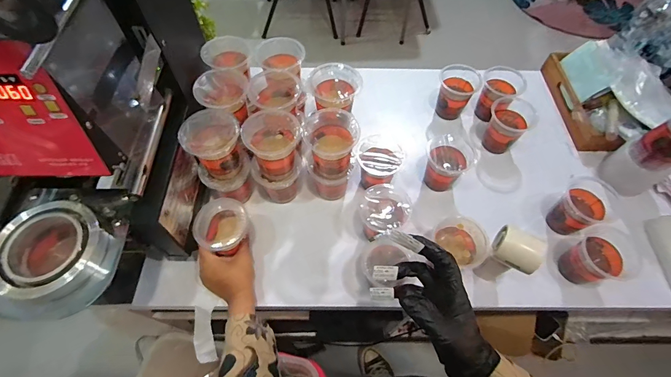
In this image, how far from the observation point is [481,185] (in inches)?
28.69

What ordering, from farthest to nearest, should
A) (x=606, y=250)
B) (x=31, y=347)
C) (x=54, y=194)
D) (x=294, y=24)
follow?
(x=294, y=24)
(x=31, y=347)
(x=606, y=250)
(x=54, y=194)

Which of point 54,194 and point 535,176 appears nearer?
point 54,194

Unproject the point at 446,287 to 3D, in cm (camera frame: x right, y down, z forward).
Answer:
(12.6, 11.3, 39.3)

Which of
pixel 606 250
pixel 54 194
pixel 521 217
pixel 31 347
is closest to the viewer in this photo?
pixel 54 194

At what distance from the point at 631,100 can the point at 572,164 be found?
0.169m

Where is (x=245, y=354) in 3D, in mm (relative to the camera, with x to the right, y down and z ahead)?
(-124, 230, 477)

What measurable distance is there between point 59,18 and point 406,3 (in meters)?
2.186

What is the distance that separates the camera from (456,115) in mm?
786

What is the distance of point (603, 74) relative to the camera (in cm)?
72.6

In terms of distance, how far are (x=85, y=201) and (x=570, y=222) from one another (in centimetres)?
79.9

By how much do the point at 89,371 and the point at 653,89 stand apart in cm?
244.9

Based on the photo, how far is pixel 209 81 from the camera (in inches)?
23.52

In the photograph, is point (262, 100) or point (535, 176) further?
point (535, 176)

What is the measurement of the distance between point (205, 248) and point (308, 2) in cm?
198.2

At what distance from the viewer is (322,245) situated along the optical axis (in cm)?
66.6

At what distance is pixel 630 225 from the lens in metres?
0.665

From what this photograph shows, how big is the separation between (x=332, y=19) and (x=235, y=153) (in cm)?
186.6

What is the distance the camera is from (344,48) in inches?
89.68

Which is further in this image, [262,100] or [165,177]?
[262,100]

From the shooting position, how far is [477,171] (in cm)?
74.5

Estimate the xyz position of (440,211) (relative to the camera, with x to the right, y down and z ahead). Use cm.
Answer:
(21.0, 4.6, 68.9)

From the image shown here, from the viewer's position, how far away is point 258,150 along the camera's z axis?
530 mm
